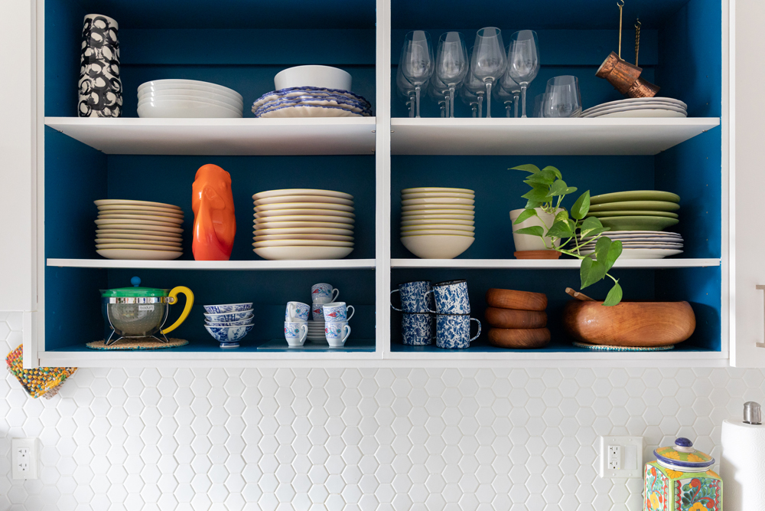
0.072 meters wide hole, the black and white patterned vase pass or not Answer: No.
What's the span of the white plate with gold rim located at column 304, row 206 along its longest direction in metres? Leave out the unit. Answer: 0.25
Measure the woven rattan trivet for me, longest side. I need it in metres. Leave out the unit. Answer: 0.26
